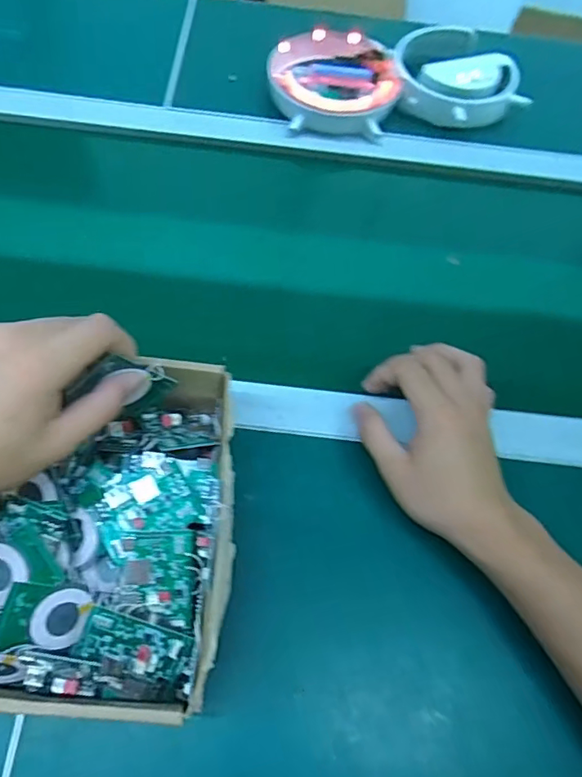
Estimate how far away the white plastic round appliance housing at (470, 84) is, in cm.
62.6
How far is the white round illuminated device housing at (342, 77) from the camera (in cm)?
61.4
